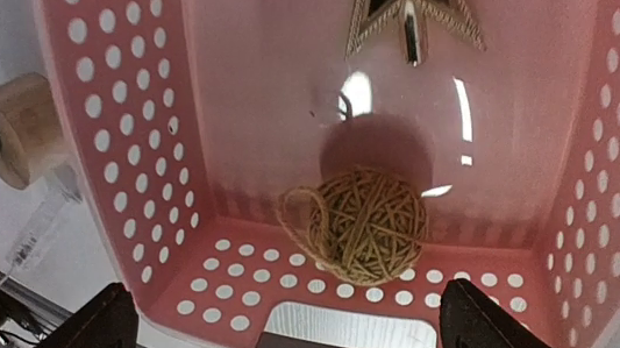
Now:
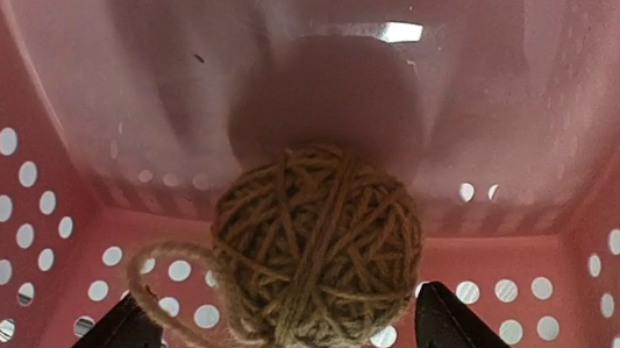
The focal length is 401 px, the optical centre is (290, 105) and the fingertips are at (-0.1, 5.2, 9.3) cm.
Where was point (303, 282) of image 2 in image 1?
[361, 221]
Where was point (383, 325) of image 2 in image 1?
[402, 257]
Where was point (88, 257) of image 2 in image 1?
[205, 245]
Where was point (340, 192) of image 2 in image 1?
[382, 180]
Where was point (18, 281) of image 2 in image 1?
[162, 243]
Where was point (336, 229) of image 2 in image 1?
[379, 195]
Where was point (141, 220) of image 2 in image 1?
[244, 224]
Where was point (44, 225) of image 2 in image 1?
[184, 213]
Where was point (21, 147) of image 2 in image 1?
[184, 158]
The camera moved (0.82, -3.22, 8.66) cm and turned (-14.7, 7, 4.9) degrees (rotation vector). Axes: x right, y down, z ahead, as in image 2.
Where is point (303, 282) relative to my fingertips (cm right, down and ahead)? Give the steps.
In image 1: (361, 221)
Lens distortion: large, but it has little effect on this depth
Corrected for the turn = (361, 221) rotated by (14.7, -7, -4.9) degrees = (314, 110)
Shift in y = 110 − 282 = -172 px
Pixels from centre = 110 − 105 = 5 px
Depth = (focal length × move down − pixels from centre × move ahead) ÷ shift = (401 × (-3.22) − 5 × 8.66) ÷ (-172) = (-1291.22 − 43.3) ÷ (-172) = -1334.52 ÷ (-172) = 7.8 cm
Right of the camera ≈ 0.3 cm
Down from the camera ≈ 3.7 cm
From the fingertips = (right, down, depth) − fingertips = (0.3, 3.7, 7.8) − (-0.1, 5.2, 9.3) = (0.4, -1.5, -1.5) cm
If I closed now, would that point be between the fingertips? no
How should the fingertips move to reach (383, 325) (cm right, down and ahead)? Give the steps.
In image 1: (402, 257)
Lens distortion: large, but it has little effect on this depth
Corrected for the turn = (402, 257) rotated by (14.7, -7, -4.9) degrees = (353, 138)
Shift in y = 138 − 325 = -187 px
Pixels from centre = 138 − 105 = 33 px
Depth = (focal length × move down − pixels from centre × move ahead) ÷ shift = (401 × (-3.22) − 33 × 8.66) ÷ (-187) = (-1291.22 − 285.78) ÷ (-187) = -1577 ÷ (-187) = 8.4 cm
Right of the camera ≈ 2.2 cm
Down from the camera ≈ 5.3 cm
From the fingertips = (right, down, depth) − fingertips = (2.2, 5.3, 8.4) − (-0.1, 5.2, 9.3) = (2.3, 0.1, -0.9) cm
If I closed now, would that point be between the fingertips? maybe
